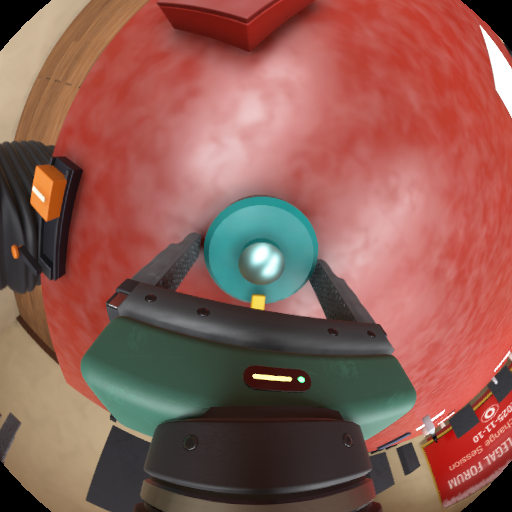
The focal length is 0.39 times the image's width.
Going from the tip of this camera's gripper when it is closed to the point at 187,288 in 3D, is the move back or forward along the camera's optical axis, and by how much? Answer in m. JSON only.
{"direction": "forward", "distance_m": 0.021}

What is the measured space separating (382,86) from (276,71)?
11.3cm

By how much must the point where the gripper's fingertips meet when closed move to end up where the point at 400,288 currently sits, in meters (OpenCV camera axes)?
(0.187, 0.041, 0.022)

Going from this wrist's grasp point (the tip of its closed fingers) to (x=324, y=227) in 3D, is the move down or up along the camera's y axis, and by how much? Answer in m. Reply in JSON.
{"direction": "up", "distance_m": 0.029}

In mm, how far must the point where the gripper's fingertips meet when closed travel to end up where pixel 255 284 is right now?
27

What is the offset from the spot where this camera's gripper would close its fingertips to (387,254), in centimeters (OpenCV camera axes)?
(14.8, -0.3, 0.4)

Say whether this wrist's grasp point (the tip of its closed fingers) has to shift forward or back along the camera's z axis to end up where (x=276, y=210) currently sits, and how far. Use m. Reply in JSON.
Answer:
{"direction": "back", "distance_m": 0.038}

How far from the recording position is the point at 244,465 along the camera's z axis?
0.064ft

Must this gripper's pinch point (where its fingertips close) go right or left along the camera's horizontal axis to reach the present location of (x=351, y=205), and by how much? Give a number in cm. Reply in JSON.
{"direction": "right", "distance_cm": 9.1}

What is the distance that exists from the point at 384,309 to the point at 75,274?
44.2 centimetres

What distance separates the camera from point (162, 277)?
0.324ft

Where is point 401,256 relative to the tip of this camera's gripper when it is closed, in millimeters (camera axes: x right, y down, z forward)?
(172, -1, 5)

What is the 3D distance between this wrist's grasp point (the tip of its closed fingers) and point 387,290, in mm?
171

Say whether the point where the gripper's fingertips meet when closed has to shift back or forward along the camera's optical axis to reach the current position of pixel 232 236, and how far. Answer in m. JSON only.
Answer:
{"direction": "back", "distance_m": 0.030}

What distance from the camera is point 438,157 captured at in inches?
5.60

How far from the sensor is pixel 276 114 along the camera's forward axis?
14.1 cm

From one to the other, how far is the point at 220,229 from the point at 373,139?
6.69 inches

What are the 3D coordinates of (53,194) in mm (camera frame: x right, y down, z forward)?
(-215, -65, 123)

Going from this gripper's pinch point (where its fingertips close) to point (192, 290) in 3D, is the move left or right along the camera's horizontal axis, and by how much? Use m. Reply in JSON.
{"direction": "left", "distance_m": 0.071}

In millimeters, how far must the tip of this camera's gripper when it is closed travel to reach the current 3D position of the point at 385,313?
195
